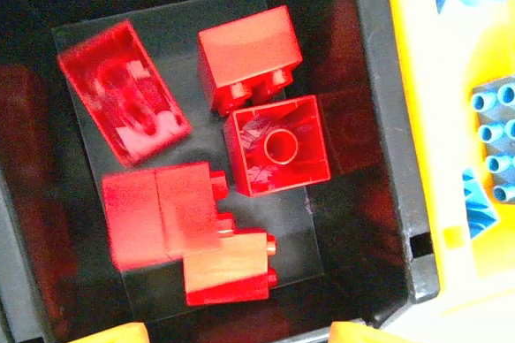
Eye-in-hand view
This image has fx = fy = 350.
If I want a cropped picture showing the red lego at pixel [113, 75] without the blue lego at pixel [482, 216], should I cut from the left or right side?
right

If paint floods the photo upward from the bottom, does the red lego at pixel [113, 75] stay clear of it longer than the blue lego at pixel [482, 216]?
yes

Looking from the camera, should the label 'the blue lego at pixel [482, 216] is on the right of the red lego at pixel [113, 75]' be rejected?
no

